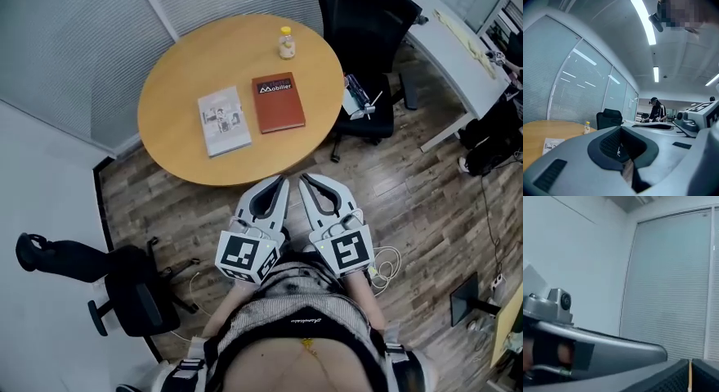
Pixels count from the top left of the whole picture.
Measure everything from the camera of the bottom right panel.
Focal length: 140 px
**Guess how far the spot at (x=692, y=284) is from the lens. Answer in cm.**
119.3 cm

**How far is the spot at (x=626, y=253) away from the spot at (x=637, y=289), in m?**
0.559 m

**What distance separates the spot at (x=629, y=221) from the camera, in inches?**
81.5 in

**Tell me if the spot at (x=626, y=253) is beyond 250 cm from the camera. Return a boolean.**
false

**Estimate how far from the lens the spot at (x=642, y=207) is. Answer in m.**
1.951 m

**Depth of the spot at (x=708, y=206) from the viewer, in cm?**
113.7 cm

